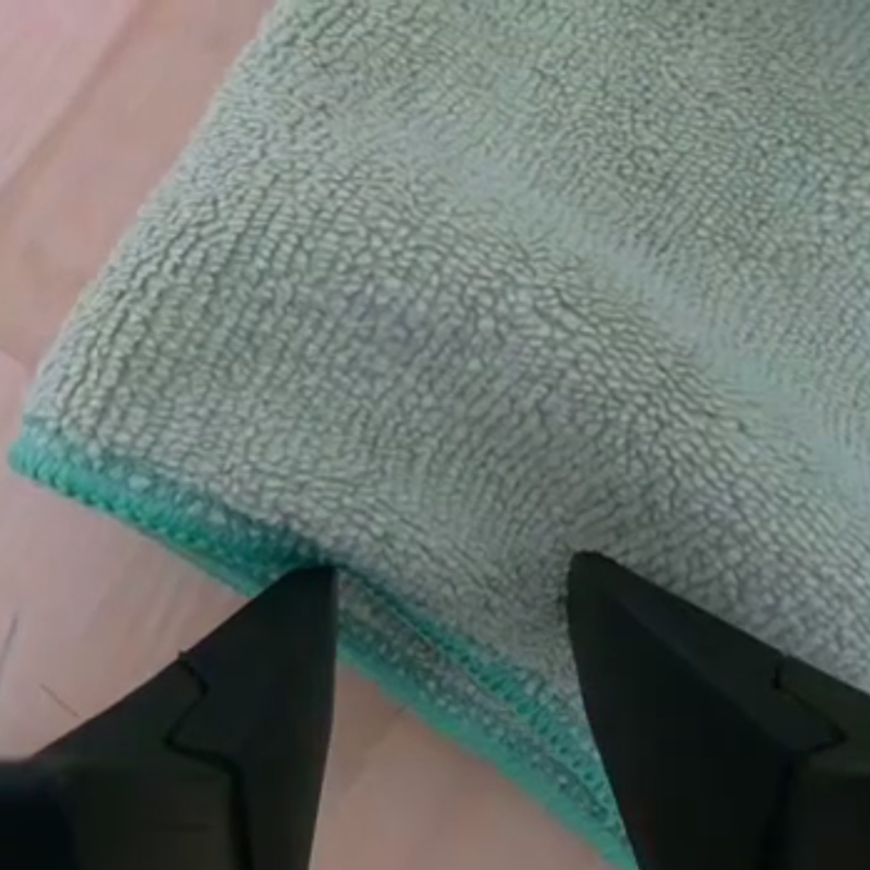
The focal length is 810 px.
> To centre the green stitched hem near (x=245, y=557), which direction would be productive to pan, right or left?
left
> With 12 o'clock as straight ahead, which is closer to the direction of the sage green towel near (x=666, y=285) for a viewer at the camera looking where it looks: 9 o'clock or 3 o'clock?
3 o'clock
> Counting pixel columns from the left edge, does the green stitched hem near (x=245, y=557) come before the middle column?
yes
